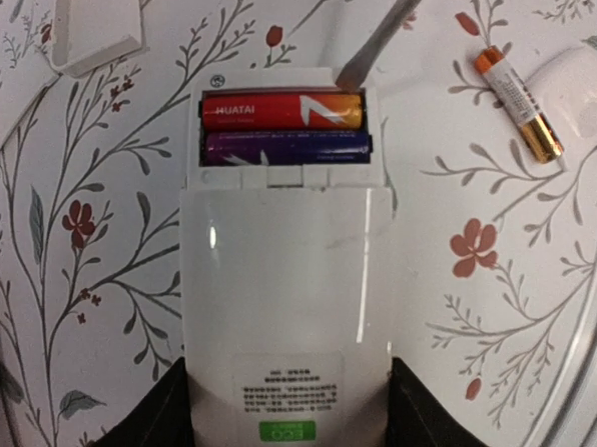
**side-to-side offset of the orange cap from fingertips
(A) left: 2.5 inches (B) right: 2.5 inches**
B

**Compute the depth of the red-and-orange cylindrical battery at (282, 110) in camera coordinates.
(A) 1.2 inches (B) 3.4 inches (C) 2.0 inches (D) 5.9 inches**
B

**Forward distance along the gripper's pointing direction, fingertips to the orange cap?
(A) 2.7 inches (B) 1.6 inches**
B

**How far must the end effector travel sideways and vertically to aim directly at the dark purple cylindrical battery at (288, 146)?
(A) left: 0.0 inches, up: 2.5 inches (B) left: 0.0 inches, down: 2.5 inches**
A

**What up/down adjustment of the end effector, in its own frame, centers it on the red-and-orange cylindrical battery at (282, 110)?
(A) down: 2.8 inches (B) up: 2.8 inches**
B

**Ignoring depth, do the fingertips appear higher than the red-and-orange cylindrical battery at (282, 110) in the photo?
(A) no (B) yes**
A

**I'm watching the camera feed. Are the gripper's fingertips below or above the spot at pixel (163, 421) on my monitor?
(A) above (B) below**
A

